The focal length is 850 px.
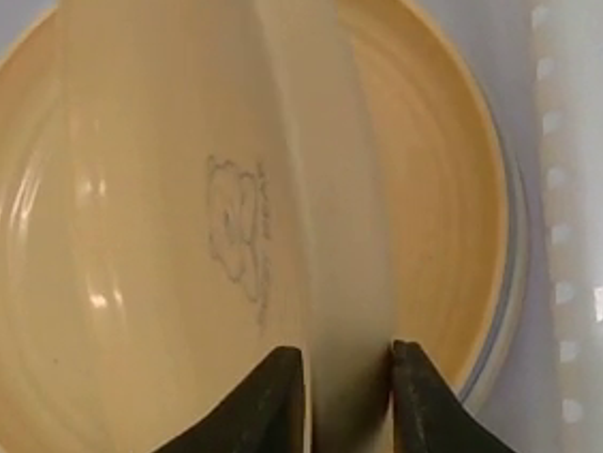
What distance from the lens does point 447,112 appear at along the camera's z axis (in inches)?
10.44

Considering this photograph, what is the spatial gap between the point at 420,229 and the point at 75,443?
0.13 meters

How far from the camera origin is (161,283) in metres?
0.28

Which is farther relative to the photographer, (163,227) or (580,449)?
(163,227)

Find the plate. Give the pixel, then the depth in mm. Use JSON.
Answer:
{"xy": [191, 120], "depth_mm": 252}

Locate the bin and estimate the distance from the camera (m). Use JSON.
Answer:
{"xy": [586, 163], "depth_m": 0.165}

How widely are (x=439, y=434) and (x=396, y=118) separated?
19.2 cm

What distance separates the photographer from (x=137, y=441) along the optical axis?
0.894ft

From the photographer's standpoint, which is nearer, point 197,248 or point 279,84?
point 279,84

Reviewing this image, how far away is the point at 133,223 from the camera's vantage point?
281mm

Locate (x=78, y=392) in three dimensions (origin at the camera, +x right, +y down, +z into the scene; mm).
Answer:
(-74, 56, 288)

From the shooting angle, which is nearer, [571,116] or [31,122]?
[571,116]

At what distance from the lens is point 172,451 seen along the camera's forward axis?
96 millimetres

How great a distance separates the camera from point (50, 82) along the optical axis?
1.021ft

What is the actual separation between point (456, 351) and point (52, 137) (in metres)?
0.16

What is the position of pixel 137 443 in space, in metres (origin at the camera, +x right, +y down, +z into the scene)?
(-0.052, 0.069, 0.272)

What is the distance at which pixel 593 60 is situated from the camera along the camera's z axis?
0.549 feet

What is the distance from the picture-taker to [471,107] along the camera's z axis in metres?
0.26

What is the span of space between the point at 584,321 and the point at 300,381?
2.49 inches
